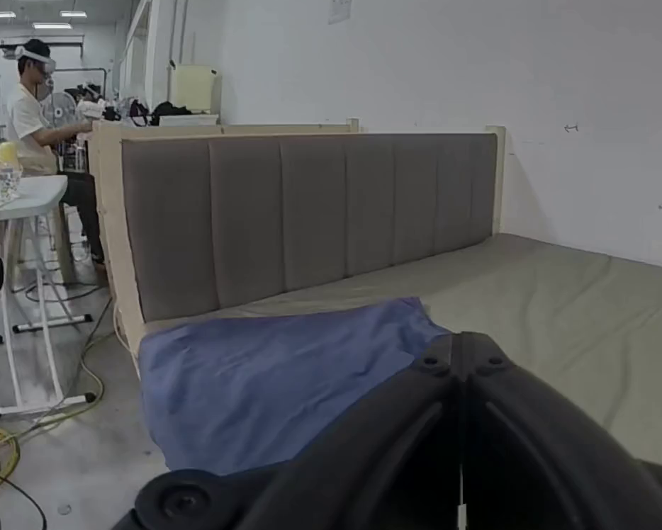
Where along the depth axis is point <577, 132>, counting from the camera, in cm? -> Estimated at 103.6 centimetres.
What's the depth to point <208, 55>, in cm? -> Approximately 400.8 centimetres.
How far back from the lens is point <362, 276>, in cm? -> Depth: 103.8 centimetres.
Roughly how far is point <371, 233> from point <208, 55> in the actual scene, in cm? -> Around 396.7 centimetres.
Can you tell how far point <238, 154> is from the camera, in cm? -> The camera is 80.4 centimetres from point <238, 154>.
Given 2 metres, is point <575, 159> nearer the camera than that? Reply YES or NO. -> YES
